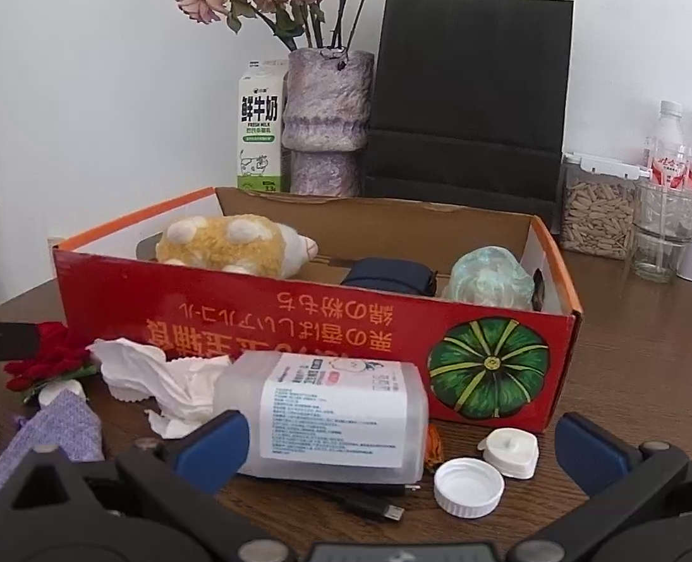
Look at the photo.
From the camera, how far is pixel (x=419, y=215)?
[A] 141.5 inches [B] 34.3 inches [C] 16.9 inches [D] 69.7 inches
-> [C] 16.9 inches
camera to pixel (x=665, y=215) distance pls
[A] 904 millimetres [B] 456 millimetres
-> [B] 456 millimetres
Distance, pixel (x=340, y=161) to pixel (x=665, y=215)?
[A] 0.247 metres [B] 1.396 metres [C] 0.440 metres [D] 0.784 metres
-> [C] 0.440 metres
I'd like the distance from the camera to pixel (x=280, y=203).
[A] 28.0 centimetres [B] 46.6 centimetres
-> [B] 46.6 centimetres
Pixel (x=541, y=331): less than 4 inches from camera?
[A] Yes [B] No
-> [B] No
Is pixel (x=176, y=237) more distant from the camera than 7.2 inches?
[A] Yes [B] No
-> [A] Yes
